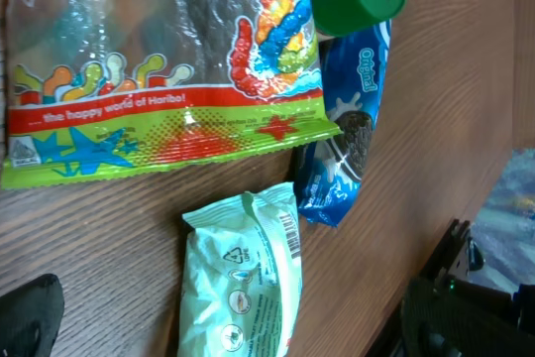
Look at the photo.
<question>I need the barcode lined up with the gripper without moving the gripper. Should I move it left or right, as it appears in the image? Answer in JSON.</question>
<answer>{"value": "left"}</answer>
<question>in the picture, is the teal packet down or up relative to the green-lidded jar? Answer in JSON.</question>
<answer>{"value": "down"}</answer>
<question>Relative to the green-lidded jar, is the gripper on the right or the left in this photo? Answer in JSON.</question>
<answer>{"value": "left"}</answer>
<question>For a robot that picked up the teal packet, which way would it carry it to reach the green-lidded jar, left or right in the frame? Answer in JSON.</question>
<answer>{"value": "right"}</answer>
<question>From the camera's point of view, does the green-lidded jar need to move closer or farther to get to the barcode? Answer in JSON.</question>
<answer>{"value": "farther"}</answer>
